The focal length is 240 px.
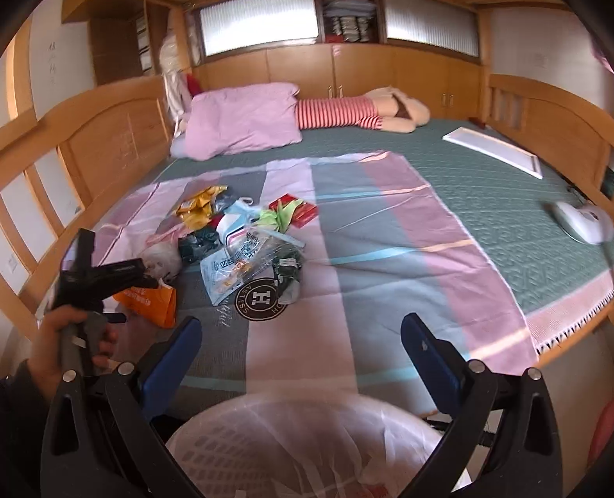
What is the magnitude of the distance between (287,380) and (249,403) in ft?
0.27

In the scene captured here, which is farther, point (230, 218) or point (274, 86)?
point (274, 86)

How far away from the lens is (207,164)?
81.8cm

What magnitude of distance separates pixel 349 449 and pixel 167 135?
4.232 ft

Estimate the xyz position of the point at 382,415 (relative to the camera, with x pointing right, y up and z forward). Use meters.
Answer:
(0.058, -0.128, 0.146)

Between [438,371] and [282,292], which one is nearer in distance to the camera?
[438,371]

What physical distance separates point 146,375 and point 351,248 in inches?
14.36

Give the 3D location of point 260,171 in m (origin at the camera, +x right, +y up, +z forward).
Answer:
(-0.140, 0.234, 0.689)

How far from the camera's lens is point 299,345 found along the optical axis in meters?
0.28

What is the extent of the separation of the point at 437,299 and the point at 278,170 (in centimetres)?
54.4

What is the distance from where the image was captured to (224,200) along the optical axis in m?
0.41

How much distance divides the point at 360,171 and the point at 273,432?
0.61m

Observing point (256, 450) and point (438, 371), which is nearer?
point (438, 371)

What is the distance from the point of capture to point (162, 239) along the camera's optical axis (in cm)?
39.3

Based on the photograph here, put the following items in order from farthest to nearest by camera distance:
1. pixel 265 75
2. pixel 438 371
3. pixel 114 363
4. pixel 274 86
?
pixel 265 75, pixel 274 86, pixel 114 363, pixel 438 371

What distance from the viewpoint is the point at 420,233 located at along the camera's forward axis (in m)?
0.41

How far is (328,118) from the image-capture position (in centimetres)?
98.1

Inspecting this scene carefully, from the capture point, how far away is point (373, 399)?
0.519 feet

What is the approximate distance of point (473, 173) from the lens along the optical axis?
60.3 cm

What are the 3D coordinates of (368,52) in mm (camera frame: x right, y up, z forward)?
(364, 1145, 1019)

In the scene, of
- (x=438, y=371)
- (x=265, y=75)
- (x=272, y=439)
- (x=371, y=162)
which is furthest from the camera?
(x=265, y=75)

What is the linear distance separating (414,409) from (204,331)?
289 mm

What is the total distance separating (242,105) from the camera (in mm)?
883
